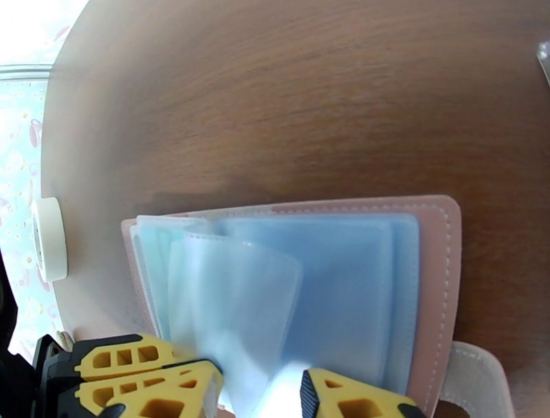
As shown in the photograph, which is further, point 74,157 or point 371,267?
point 74,157

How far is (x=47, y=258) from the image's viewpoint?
0.905 ft

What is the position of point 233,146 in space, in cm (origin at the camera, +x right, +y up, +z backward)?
(-1.4, 3.1, -10.6)

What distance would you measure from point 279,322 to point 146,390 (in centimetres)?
4.8

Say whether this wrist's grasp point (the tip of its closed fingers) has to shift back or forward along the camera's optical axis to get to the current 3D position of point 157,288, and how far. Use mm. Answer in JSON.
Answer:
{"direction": "forward", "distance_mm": 40}

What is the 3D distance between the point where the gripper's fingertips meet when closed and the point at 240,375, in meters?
0.019

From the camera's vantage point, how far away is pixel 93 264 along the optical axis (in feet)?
0.747

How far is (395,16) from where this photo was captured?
0.201 ft

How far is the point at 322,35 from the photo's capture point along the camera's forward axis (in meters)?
0.077

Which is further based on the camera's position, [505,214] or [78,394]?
[78,394]

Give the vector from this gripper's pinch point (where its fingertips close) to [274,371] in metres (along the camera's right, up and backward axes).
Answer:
(-0.001, -0.004, -0.007)

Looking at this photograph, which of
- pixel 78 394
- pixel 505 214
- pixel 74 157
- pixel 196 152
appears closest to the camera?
pixel 505 214

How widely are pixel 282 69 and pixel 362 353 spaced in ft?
0.311

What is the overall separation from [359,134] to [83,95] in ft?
0.891

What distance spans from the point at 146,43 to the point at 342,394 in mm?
198

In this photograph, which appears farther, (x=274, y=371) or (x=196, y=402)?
(x=274, y=371)

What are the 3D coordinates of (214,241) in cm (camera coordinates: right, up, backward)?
(-2.0, -0.5, -10.0)

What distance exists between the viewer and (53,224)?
0.930 ft

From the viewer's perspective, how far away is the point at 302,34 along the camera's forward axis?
0.264 feet

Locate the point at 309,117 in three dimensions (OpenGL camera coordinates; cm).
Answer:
(1.2, 3.5, -8.5)

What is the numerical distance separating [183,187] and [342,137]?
3.03 inches

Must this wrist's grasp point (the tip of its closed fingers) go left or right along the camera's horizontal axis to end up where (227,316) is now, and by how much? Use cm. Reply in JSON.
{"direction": "left", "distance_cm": 1.8}

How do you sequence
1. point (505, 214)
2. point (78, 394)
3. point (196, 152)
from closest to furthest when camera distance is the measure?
point (505, 214) < point (78, 394) < point (196, 152)

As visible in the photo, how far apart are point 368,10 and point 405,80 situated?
0.028 meters

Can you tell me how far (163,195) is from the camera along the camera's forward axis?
5.40 inches

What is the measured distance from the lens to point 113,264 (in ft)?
0.636

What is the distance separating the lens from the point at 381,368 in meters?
0.075
